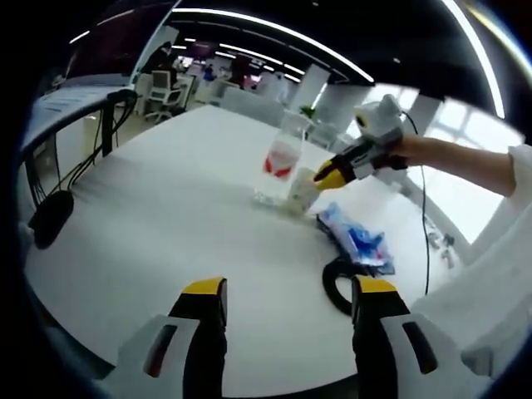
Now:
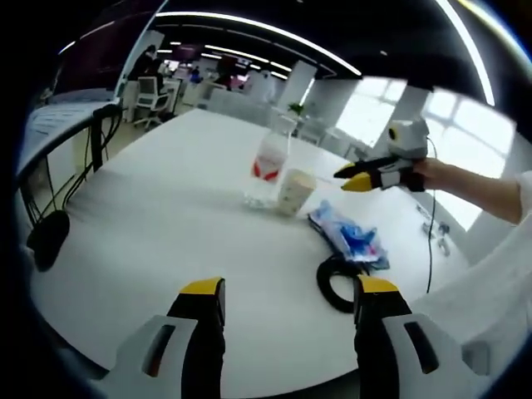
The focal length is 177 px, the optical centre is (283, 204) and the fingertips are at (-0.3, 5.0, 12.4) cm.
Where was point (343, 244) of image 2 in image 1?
[350, 245]
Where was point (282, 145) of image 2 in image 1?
[294, 143]
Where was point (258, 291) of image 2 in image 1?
[263, 288]
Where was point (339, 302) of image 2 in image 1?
[345, 304]
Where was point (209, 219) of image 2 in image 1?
[218, 211]
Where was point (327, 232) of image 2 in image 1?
[335, 233]
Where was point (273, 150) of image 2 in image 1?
[285, 146]
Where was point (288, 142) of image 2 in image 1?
[302, 140]
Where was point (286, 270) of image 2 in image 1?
[292, 269]
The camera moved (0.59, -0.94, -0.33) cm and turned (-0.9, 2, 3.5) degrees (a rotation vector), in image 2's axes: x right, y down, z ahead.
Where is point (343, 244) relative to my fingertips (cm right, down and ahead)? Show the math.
Match in image 1: (350, 245)
Lens distortion: small
Without the rotation = (350, 245) rotated by (0.9, -2, -3.5) degrees = (345, 238)
Shift in y = 238 - 244 = -6 px, too small to triangulate
Estimated depth: about 28.3 cm
Right of the camera: about 10.2 cm
Down from the camera: about 6.6 cm
Offset = (right, down, depth) - fingertips = (10.2, 6.6, 28.3) - (-0.3, 5.0, 12.4) = (10.5, 1.6, 15.9) cm
If I closed now, would that point be between the fingertips? no
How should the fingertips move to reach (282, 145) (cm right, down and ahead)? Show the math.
Match in image 1: (294, 143)
Lens distortion: small
Without the rotation = (294, 143) rotated by (0.9, -2, -3.5) degrees = (284, 140)
Shift in y = 140 - 145 = -5 px, too small to triangulate
Estimated depth: about 28.5 cm
Right of the camera: about -0.2 cm
Down from the camera: about -10.0 cm
Offset = (right, down, depth) - fingertips = (-0.2, -10.0, 28.5) - (-0.3, 5.0, 12.4) = (0.1, -15.0, 16.1) cm
If I closed now, would that point be between the fingertips? no
